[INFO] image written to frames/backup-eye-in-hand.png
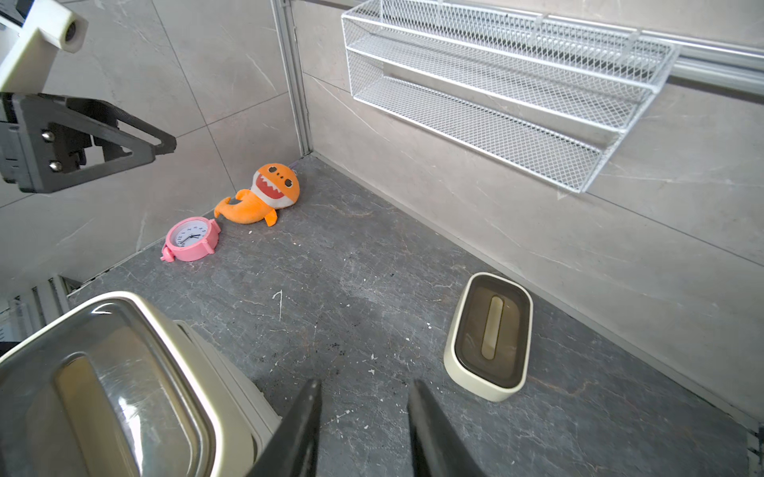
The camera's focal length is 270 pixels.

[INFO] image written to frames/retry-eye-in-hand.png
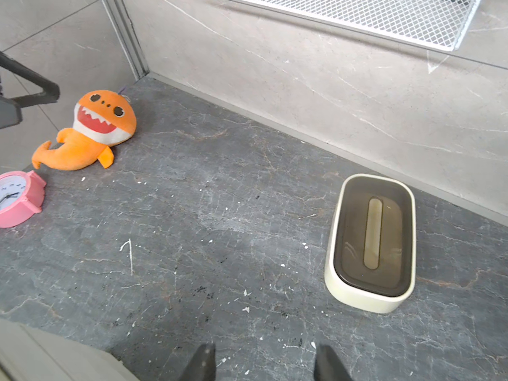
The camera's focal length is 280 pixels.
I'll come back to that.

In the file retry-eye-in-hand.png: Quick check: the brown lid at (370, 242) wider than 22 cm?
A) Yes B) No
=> B
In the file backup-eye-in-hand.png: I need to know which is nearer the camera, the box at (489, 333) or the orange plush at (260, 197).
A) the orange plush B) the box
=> B
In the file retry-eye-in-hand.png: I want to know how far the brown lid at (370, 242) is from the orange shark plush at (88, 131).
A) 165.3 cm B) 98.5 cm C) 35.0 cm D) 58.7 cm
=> D
